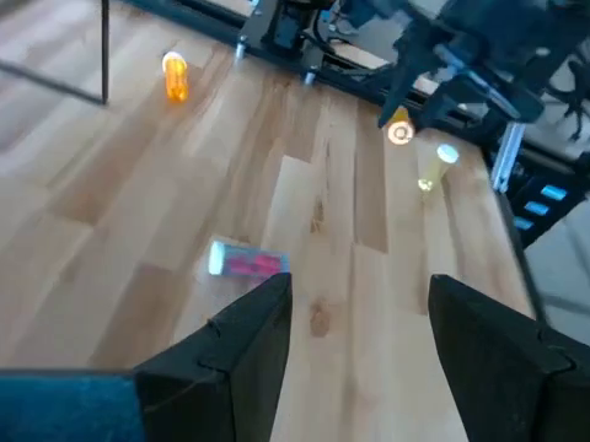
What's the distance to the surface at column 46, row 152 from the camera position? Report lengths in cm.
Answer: 37.0 centimeters.
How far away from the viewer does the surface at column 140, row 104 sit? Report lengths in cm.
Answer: 45.2 centimeters.
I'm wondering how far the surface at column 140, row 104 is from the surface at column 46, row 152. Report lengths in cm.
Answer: 11.8 centimeters.
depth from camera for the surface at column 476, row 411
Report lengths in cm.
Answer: 7.8 centimeters.
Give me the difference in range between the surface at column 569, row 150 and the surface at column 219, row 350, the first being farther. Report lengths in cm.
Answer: 62.9 centimeters.
